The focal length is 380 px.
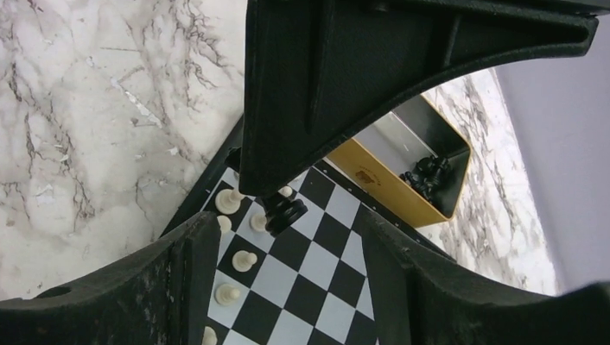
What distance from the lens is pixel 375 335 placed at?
0.332 m

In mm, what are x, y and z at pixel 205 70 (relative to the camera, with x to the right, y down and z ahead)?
(-92, -95, 345)

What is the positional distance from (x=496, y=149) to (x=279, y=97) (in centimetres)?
52.2

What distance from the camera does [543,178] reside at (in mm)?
580

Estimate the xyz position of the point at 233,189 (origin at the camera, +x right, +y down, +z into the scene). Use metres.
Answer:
(-0.058, 0.014, 0.305)

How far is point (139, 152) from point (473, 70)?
25.5 centimetres

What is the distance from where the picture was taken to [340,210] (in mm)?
356

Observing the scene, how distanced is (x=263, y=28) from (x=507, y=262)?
0.494m

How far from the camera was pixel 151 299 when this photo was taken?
0.081 m

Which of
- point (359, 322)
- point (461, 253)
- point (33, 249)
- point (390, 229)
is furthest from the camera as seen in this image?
point (461, 253)

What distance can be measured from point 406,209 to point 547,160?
33.2cm

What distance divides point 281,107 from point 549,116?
0.588m

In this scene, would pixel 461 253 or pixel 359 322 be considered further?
pixel 461 253

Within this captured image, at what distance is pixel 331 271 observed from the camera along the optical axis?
12.98 inches

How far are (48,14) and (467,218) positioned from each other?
48.3 centimetres

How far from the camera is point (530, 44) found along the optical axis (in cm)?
11.1

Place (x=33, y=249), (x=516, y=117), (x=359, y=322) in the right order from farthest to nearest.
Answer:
(x=516, y=117), (x=359, y=322), (x=33, y=249)

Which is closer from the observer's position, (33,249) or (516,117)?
(33,249)

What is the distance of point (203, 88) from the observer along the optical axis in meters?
0.339

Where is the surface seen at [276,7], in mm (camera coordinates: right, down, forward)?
(-9, -52, 116)

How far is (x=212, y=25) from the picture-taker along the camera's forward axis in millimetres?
365

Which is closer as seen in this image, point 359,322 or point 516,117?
point 359,322

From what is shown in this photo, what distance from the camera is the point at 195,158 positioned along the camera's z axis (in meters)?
0.315
